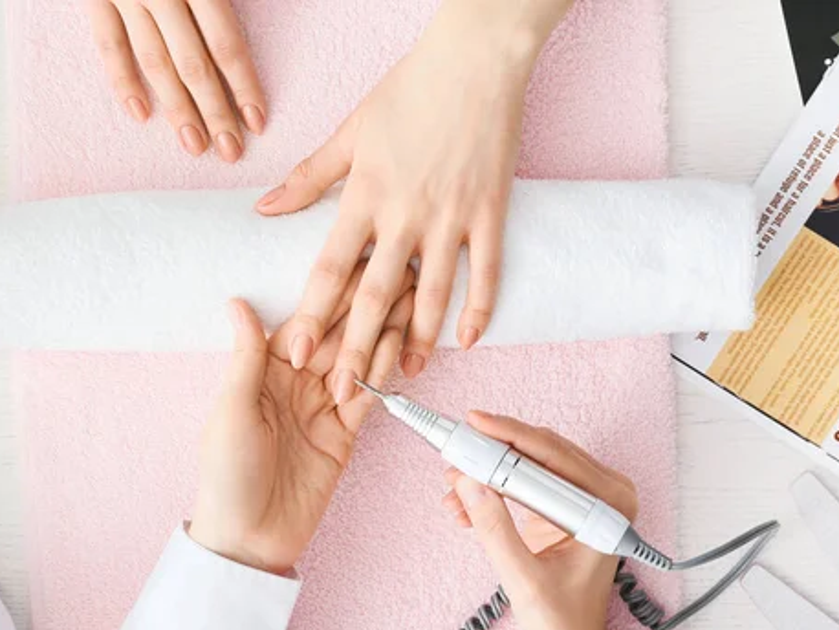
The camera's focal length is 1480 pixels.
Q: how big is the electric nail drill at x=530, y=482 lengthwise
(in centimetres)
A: 18.4 cm.
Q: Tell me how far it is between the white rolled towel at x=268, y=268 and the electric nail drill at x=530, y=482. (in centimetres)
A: 17.0 cm.
